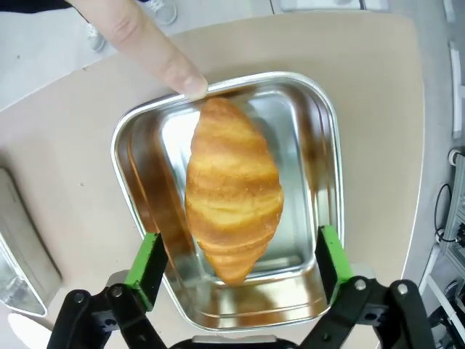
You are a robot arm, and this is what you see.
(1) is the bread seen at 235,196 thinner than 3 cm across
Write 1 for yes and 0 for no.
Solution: 0
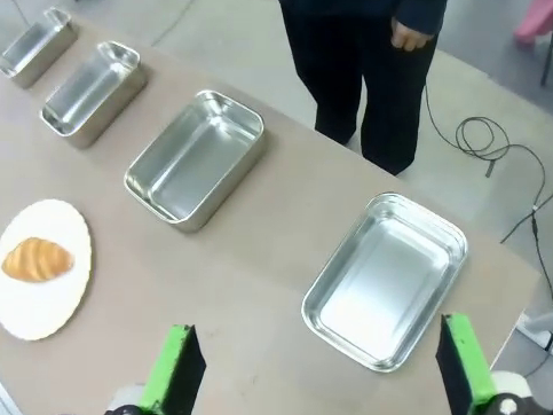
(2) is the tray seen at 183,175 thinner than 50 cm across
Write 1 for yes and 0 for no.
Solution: 1
